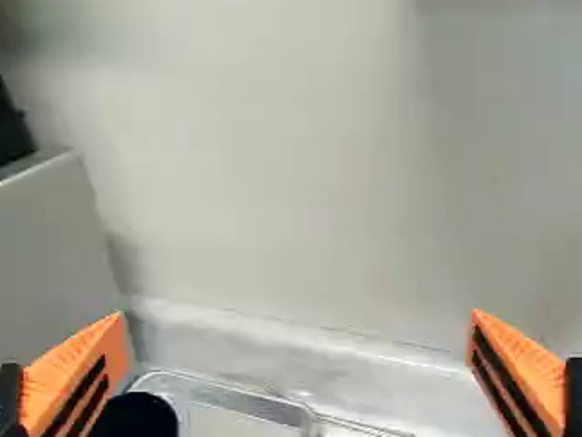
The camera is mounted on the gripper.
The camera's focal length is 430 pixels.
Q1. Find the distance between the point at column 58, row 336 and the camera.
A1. Approx. 408 millimetres.

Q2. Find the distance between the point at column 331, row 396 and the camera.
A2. Approx. 511 millimetres.

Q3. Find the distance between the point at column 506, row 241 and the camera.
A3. Approx. 397 millimetres.

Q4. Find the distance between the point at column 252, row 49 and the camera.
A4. Approx. 391 millimetres.

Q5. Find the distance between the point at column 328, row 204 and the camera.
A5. Approx. 436 millimetres.

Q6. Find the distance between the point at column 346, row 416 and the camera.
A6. Approx. 506 millimetres.

